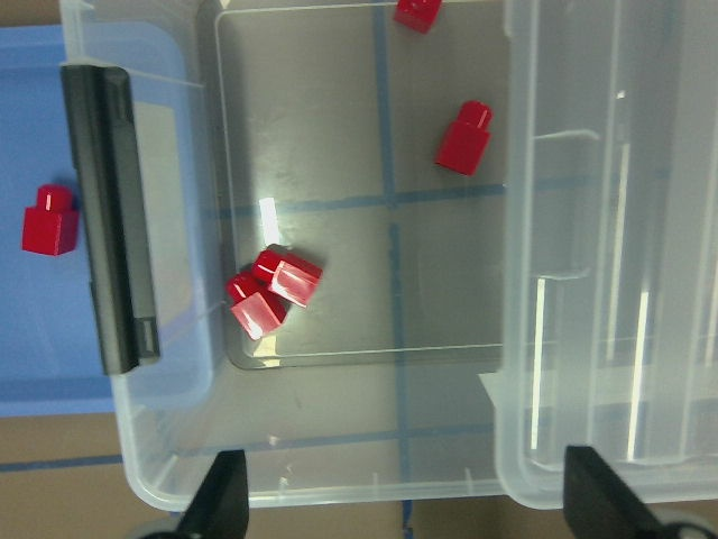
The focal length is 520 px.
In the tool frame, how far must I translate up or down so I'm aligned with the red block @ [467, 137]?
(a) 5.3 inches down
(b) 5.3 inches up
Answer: b
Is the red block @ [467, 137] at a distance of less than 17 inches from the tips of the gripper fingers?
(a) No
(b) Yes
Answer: b
